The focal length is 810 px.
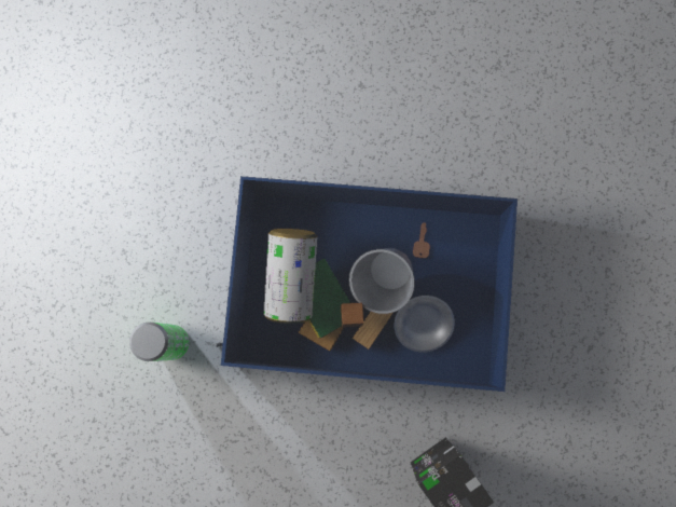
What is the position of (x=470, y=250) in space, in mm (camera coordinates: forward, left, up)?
(1212, -198, 4)

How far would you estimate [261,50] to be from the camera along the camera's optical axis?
49.76 inches

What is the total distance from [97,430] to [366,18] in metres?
0.747

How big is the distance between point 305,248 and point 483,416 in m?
0.368

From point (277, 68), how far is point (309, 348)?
43.5 centimetres

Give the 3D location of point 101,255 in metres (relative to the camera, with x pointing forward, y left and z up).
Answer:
(1.236, 0.359, -0.002)

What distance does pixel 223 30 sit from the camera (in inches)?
49.99

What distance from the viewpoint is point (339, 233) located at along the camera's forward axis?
4.011 feet

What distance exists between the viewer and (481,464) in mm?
1178

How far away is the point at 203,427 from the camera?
120.0 cm

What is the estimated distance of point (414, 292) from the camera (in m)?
1.208

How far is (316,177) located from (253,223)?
11.8 cm

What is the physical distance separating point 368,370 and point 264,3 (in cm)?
59.0

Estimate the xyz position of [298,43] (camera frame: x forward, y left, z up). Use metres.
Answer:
(1.263, 0.062, 0.326)

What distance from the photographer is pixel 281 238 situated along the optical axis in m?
1.082

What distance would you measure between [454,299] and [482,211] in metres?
0.136

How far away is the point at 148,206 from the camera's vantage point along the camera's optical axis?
1.242 metres

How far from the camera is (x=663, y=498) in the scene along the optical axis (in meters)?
1.163
